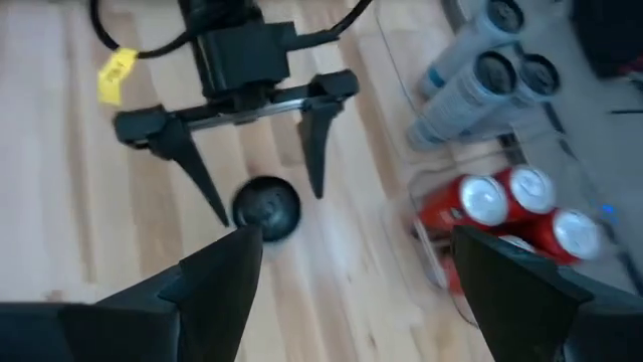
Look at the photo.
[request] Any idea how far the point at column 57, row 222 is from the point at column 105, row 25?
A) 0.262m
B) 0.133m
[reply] A
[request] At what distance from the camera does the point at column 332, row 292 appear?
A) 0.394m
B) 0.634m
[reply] A
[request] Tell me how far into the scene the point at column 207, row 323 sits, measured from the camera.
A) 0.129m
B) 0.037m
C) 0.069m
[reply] C
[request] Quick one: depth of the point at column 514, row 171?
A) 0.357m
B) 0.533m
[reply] A
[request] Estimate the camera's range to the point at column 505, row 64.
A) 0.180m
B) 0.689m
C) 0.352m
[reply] C
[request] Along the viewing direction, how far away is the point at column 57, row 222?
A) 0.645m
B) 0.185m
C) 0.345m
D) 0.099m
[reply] C
